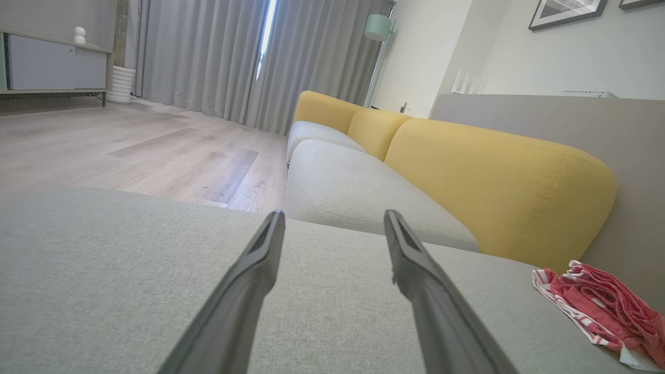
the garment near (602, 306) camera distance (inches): 14.4
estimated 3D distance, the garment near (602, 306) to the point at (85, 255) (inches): 26.8
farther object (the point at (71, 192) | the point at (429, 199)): point at (429, 199)
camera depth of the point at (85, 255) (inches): 9.5
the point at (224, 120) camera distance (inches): 132.2
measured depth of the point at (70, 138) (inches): 54.7
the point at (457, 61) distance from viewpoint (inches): 69.6
